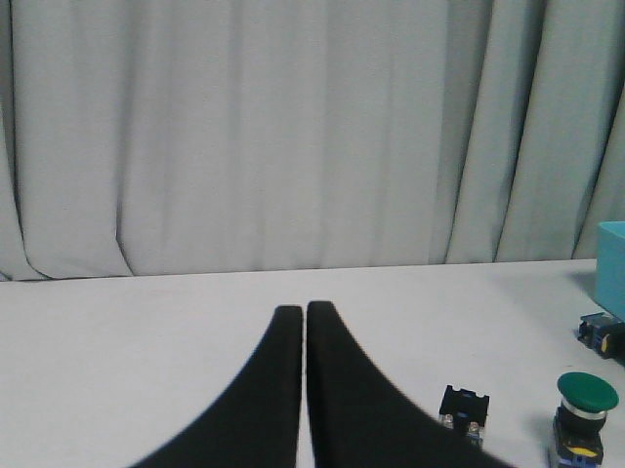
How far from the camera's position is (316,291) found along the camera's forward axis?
63.9 centimetres

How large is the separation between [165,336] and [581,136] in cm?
62.3

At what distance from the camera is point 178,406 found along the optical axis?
431 mm

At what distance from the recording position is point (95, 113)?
574 millimetres

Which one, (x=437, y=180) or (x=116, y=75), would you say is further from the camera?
(x=437, y=180)

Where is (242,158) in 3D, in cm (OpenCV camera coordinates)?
(-9.0, -7.3, 62.5)

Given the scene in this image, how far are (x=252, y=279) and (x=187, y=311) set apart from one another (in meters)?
0.110

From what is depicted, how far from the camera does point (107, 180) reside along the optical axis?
60.2 centimetres

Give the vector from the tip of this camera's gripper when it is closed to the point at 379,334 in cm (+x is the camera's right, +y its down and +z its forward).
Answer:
(7.7, 10.4, 43.1)

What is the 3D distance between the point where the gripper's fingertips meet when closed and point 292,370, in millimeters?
34

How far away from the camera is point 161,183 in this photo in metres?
0.618

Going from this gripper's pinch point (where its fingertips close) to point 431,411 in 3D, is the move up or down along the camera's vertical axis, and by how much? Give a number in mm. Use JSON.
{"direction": "down", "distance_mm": 144}

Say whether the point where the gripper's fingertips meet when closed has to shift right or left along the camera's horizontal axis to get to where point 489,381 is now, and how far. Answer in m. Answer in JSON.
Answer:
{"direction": "right", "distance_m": 0.173}

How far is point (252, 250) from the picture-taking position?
2.200ft

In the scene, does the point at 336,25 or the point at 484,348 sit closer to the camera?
the point at 484,348

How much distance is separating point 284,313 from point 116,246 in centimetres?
58.1

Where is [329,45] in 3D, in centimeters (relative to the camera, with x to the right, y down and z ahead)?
(2.2, -20.9, 59.8)

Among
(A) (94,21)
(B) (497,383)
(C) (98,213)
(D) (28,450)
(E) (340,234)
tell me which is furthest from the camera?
(E) (340,234)

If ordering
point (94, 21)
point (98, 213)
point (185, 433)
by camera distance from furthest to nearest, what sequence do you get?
point (98, 213), point (94, 21), point (185, 433)

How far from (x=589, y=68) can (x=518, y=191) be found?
188 mm

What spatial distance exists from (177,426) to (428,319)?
0.310m

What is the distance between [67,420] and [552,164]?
672 mm

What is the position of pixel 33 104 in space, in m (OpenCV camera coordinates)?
(-0.317, -0.125, 0.554)

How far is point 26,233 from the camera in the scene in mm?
603

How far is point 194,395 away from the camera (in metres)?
0.445

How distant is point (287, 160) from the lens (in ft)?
2.085

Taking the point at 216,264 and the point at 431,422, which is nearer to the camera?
the point at 431,422
